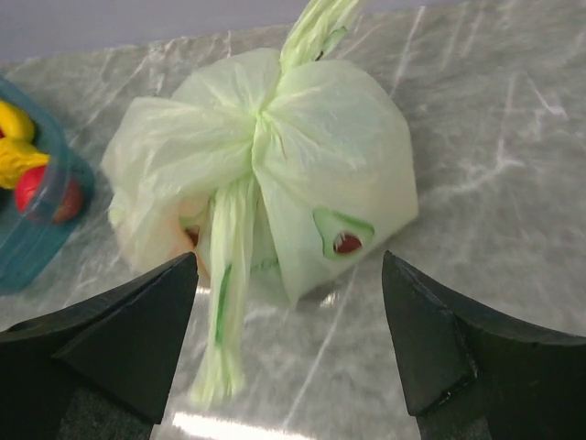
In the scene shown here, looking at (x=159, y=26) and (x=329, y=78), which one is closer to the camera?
(x=329, y=78)

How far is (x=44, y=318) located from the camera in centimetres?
8.3

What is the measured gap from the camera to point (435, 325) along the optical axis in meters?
0.089

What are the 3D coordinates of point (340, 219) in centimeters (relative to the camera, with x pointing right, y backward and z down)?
(2.9, -26.0, 0.1)

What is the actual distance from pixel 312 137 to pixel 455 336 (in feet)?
0.622

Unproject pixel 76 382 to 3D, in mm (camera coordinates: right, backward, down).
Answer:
(-45, -71, 33)

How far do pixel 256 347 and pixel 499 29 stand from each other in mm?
408

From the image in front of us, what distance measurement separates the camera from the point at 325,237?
266 millimetres

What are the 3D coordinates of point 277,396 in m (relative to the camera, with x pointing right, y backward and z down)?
(-0.021, -0.327, 0.163)

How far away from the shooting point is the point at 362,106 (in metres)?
0.252

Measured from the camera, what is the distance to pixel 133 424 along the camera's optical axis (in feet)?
0.310

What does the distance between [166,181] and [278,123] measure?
3.40 inches

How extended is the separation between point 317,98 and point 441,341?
0.674ft

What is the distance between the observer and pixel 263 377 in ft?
1.100

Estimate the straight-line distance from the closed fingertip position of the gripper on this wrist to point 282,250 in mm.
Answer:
122

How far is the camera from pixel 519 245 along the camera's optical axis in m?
0.310

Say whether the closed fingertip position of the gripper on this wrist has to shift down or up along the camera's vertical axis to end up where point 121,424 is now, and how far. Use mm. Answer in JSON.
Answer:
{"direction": "down", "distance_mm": 33}

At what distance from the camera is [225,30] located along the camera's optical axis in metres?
0.474

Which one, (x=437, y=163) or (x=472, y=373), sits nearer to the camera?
(x=472, y=373)

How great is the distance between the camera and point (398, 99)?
1.245ft

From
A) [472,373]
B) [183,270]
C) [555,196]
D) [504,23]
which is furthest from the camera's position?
[504,23]

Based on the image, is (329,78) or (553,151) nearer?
(329,78)

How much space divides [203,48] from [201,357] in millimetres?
383

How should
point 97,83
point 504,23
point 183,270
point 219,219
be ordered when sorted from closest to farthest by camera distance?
point 183,270 < point 219,219 < point 504,23 < point 97,83

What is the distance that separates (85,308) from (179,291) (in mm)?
41

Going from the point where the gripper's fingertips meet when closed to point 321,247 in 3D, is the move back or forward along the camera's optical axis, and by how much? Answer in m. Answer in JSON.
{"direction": "forward", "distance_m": 0.120}

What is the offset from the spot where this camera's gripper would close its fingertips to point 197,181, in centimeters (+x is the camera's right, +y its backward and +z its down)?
(-6.4, -9.3, -4.3)
